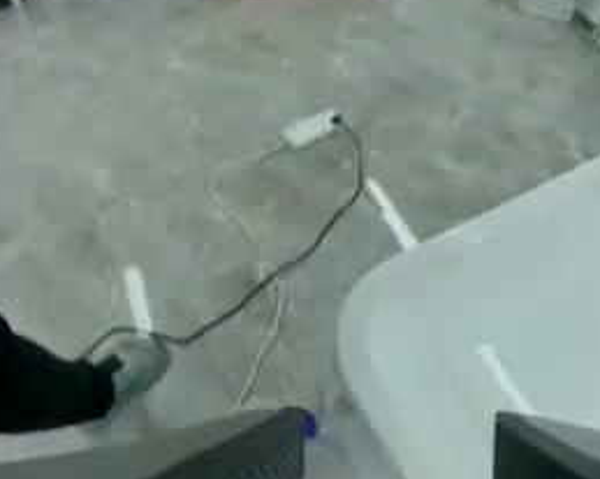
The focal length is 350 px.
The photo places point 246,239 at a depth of 103 centimeters.
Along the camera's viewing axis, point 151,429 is 78 centimeters out.
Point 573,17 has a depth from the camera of 215 centimeters.
